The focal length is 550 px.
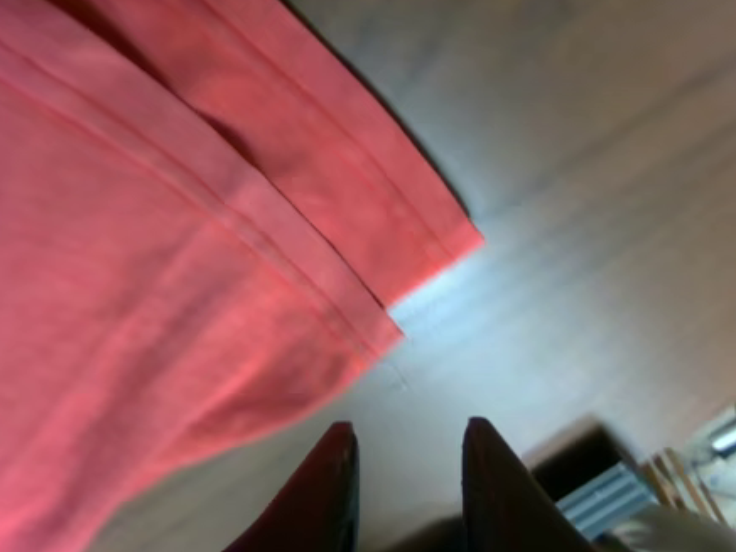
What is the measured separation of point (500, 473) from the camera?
0.245 feet

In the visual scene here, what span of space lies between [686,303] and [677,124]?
3.72 inches

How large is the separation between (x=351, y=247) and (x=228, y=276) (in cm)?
3.8

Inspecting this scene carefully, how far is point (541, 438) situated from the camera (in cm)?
27.5

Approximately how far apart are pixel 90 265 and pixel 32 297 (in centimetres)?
1.7

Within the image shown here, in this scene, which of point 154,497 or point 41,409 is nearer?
point 41,409

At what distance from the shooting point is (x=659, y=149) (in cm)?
18.3

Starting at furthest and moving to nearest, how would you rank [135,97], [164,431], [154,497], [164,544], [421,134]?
[164,544] → [154,497] → [164,431] → [421,134] → [135,97]

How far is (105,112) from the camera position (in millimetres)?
138

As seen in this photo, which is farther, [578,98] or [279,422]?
[279,422]

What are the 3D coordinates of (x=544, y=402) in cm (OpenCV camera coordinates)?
(8.5, 6.1, 25.8)

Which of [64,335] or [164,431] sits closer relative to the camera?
[64,335]

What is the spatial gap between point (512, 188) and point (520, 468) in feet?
0.397

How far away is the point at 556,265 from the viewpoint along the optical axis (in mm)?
206

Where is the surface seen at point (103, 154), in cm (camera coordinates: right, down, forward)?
(-6.7, -3.1, 14.4)

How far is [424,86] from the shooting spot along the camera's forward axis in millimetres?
154

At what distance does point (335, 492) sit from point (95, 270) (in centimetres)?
11.7

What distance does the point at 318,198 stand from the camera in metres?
0.163

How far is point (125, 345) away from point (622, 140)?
17.2cm

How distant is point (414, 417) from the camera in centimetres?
24.3

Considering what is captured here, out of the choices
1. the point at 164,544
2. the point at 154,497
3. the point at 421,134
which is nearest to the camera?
the point at 421,134

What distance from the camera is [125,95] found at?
0.451 feet

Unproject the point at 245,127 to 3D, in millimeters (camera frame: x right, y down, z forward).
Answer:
(-32, -40, 148)
